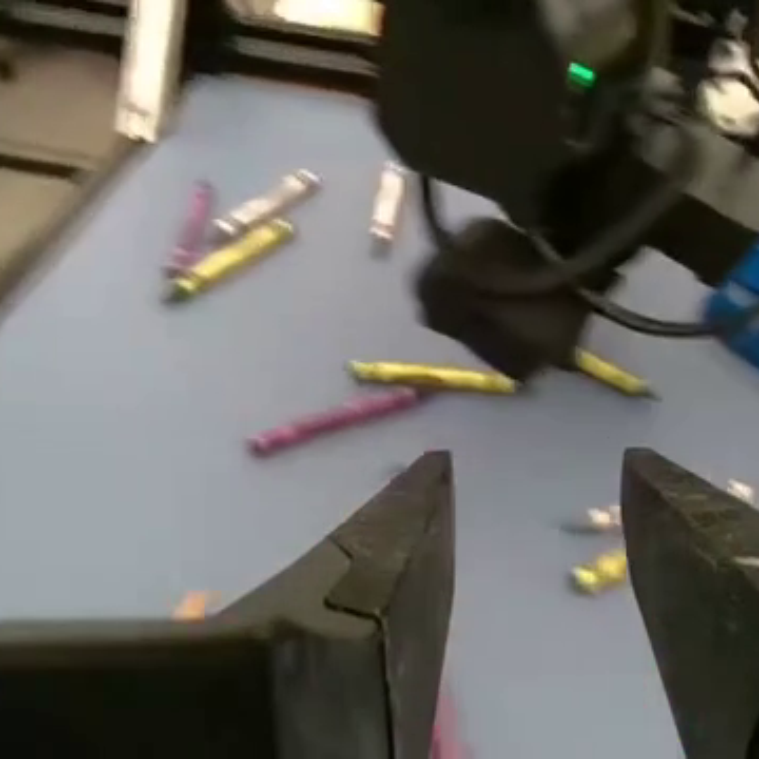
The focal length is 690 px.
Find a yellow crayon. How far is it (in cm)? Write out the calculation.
Position in the image: (228, 260)
Edges: (166, 295), (289, 224)
Apparent size = √((289 - 166)² + (295 - 224)²) = 142 px
True size ≈ 8.3 cm
Depth = focal length × true size / apparent size = 690 × 8.3 / 142 = 40.3 cm
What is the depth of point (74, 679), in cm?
3.5
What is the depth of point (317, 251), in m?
0.409
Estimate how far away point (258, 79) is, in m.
0.545
